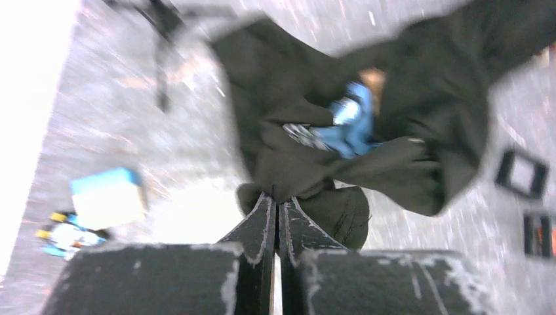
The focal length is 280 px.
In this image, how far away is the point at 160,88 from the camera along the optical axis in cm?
41.6

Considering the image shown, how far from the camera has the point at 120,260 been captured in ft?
0.11

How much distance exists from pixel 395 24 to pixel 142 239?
1.728 ft

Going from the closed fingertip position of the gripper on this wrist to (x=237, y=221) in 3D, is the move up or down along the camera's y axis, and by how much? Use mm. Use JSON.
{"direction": "down", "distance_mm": 70}

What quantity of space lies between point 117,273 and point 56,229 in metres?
0.42

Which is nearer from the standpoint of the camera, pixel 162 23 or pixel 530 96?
pixel 162 23

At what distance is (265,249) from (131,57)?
1.455 feet

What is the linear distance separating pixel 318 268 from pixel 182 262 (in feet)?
0.05

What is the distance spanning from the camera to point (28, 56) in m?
0.40

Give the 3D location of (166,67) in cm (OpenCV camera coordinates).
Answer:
(-17.5, -13.5, 42.2)

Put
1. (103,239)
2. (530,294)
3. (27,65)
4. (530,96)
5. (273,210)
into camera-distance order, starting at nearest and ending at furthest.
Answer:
(273,210), (103,239), (27,65), (530,294), (530,96)

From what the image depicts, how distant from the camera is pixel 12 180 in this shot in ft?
1.21

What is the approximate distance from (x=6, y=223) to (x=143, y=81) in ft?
0.83

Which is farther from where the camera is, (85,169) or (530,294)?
(530,294)

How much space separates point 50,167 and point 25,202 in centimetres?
5.3

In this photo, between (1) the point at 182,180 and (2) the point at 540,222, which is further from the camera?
(2) the point at 540,222

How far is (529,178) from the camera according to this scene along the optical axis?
0.47 metres

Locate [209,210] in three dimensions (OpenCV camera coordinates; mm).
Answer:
(-103, 73, 397)

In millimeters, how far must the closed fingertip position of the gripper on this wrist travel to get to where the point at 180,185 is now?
286

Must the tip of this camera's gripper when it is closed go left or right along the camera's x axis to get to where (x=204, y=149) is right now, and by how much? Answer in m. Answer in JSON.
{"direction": "left", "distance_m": 0.111}

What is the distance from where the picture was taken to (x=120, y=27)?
0.42 metres

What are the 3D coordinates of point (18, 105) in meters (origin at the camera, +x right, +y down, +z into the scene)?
(-0.364, -0.072, 0.387)

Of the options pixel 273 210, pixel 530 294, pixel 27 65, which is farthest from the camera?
pixel 530 294

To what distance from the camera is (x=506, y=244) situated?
449mm

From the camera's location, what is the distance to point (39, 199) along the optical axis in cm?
37.0

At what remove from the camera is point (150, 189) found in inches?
15.39

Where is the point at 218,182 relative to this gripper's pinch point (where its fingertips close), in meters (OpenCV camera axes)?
(-0.089, 0.016, 0.256)
